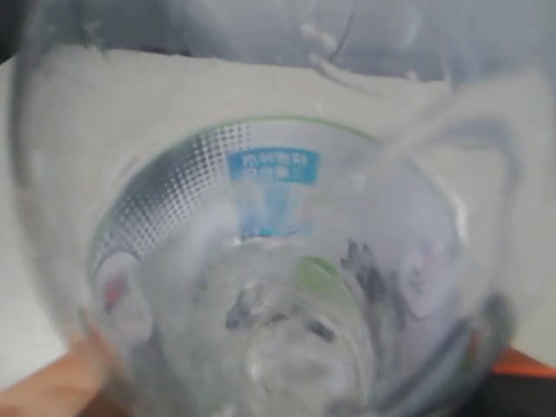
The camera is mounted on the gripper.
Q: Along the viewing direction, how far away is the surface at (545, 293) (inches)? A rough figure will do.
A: 15 in
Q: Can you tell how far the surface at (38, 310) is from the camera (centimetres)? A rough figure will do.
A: 44 cm
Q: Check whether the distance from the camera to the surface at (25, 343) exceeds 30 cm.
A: yes
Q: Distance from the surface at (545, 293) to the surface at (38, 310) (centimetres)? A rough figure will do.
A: 49 cm
